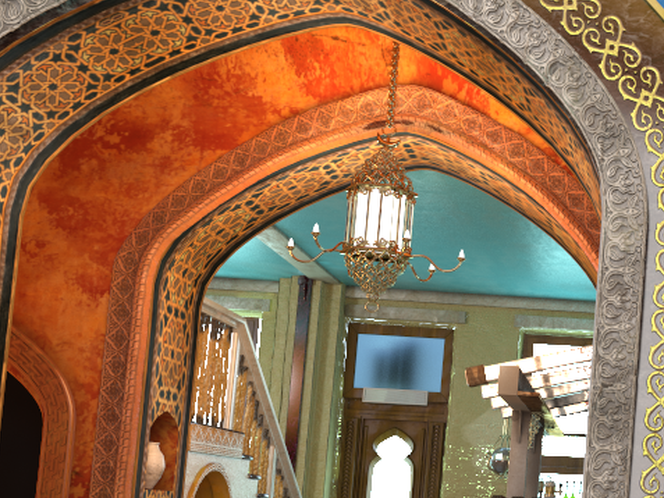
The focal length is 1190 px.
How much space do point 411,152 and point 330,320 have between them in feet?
23.6

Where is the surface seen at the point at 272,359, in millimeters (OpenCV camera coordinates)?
(-831, 1559, 17882)

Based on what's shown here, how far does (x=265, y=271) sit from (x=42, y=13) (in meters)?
10.4

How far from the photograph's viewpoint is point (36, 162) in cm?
845

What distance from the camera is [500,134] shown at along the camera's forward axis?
10.1 m

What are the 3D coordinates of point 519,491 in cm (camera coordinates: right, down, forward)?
(177, 240, 1191)

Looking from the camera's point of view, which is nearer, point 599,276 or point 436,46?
point 599,276

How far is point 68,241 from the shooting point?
10.7 meters

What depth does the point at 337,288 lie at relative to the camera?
58.8ft

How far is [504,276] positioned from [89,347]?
6.99 m

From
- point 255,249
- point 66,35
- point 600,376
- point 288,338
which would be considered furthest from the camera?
point 288,338

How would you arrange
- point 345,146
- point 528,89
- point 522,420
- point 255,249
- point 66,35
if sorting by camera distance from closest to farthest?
1. point 528,89
2. point 66,35
3. point 345,146
4. point 522,420
5. point 255,249

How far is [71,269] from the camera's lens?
10.6 metres

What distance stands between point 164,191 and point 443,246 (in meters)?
4.94

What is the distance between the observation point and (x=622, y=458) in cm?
619

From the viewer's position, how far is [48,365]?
34.3 feet

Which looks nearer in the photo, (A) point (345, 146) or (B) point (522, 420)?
(A) point (345, 146)

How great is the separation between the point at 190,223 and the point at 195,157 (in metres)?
0.54

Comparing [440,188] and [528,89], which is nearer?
[528,89]

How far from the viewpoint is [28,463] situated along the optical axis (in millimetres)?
11217

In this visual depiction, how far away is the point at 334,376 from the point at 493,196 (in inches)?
277

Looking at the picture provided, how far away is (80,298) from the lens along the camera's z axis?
1056 centimetres

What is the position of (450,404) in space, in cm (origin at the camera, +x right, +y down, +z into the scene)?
(158, 219, 1757)
